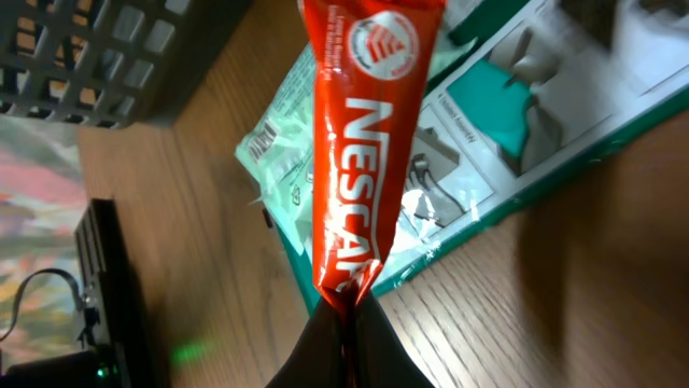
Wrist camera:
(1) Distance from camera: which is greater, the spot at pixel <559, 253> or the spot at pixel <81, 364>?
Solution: spot at pixel <81, 364>
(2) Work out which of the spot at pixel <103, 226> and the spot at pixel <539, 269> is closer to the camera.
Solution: spot at pixel <539, 269>
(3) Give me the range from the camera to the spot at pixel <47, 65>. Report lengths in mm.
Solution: 240
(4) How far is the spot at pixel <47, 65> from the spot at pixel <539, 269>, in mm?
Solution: 323
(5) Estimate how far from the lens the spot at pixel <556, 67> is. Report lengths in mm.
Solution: 130
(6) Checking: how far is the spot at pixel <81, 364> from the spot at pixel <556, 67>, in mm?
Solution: 376
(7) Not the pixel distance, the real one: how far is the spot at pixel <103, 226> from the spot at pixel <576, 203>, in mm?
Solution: 435
